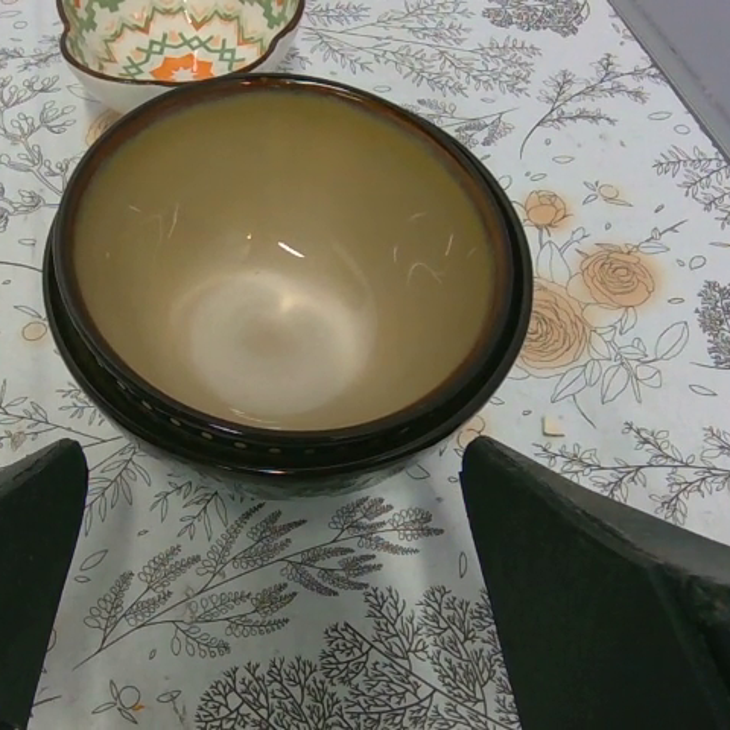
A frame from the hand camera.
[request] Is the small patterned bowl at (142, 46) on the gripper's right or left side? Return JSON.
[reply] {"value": "left"}
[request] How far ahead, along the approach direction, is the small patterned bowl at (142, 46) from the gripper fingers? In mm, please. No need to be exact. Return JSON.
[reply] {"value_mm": 218}
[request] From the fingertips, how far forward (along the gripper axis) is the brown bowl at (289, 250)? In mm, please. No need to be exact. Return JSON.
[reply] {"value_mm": 85}
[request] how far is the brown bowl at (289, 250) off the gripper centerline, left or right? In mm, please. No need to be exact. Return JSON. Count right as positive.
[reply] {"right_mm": 5}
